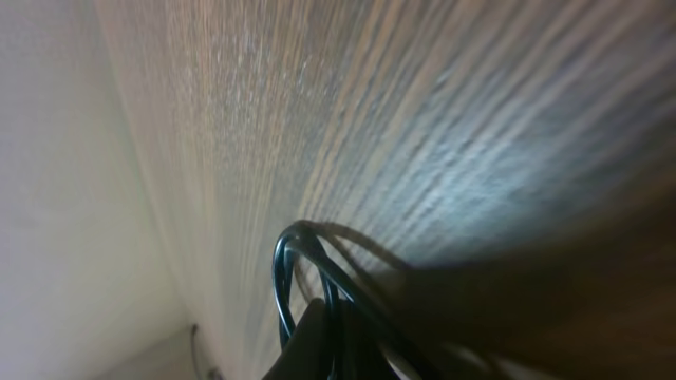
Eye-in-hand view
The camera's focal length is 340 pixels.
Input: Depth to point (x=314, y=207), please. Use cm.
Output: 9.3
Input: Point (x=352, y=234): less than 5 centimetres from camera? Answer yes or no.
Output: no
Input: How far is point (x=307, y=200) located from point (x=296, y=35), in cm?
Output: 4.2
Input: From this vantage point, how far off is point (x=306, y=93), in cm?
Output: 7.5
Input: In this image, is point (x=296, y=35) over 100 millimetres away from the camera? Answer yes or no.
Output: no
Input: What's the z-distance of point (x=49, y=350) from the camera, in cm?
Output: 58.2
